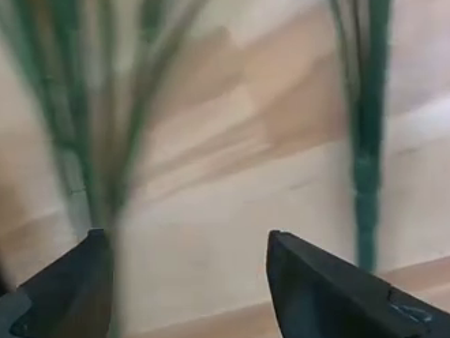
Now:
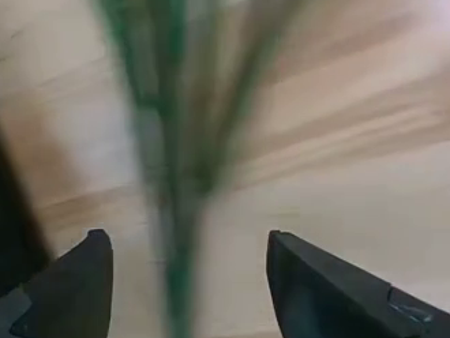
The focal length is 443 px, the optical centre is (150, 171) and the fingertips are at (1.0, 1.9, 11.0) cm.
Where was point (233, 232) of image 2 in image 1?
[140, 243]
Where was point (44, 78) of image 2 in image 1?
out of view
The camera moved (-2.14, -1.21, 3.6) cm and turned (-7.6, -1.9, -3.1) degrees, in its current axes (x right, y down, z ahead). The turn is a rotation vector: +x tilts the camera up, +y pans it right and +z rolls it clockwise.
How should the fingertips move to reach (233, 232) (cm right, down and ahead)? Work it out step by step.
Same point in image 1: (140, 243)
Lens distortion: small
Corrected for the turn = (140, 243) rotated by (7.6, 1.9, 3.1) degrees = (152, 183)
Shift in x = 152 - 233 = -81 px
Pixels from centre = 152 - 150 = 2 px
Depth = (focal length * move right - pixels from centre * move ahead) / shift = (443 * (-2.14) - 2 * 3.6) / (-81) = (-948.02 - 7.2) / (-81) = -955.22 / (-81) = 11.8 cm
Right of the camera = (x - centre x) * depth / focal length = (233 - 150) * 11.8 / 443 = 2.2 cm
Down from the camera = (y - centre y) * depth / focal length = (232 - 171) * 11.8 / 443 = 1.6 cm
Offset = (right, down, depth) - fingertips = (2.2, 1.6, 11.8) - (1.0, 1.9, 11.0) = (1.2, -0.3, 0.8) cm
Between the fingers? maybe
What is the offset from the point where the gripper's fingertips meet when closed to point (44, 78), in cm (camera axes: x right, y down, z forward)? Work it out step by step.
Same point in image 1: out of view, so can't triangulate
Estimated depth ~ 12.3 cm
Right of the camera = (x - centre x) * depth / focal length = (44 - 150) * 12.3 / 443 = -2.9 cm
Down from the camera = (y - centre y) * depth / focal length = (78 - 171) * 12.3 / 443 = -2.6 cm
Offset = (right, down, depth) - fingertips = (-2.9, -2.6, 12.3) - (1.0, 1.9, 11.0) = (-3.9, -4.5, 1.3) cm
Between the fingers? no
